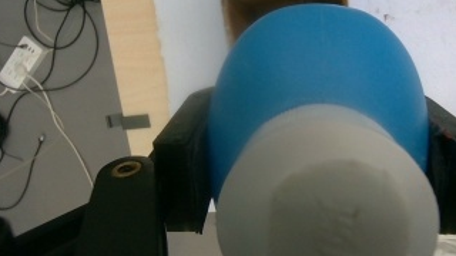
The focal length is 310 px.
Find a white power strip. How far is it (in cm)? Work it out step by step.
Pixel: (26, 57)
Endpoints: (10, 57), (32, 71)
Apparent size = sqrt((32 - 10)**2 + (71 - 57)**2) = 26 px
Physical size ~ 9.4 cm
Depth = focal length * physical size / apparent size = 310 * 9.4 / 26 = 112.1 cm
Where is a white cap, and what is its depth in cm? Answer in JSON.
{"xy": [328, 196], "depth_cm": 5.4}
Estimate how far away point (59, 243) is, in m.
0.064
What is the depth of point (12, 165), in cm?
123.8
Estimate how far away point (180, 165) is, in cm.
7.3
